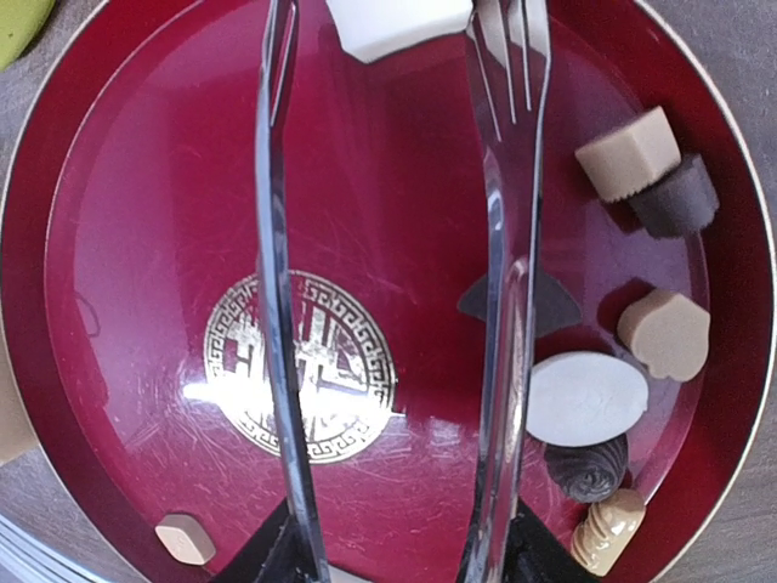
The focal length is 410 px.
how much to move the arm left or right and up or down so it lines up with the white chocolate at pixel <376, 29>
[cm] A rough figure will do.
1 to the left / 11 up

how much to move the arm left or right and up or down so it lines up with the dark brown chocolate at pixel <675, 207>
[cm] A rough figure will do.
7 to the right / 7 up

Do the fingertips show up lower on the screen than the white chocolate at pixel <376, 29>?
yes

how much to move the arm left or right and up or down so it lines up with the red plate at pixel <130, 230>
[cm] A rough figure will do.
10 to the left / 5 up

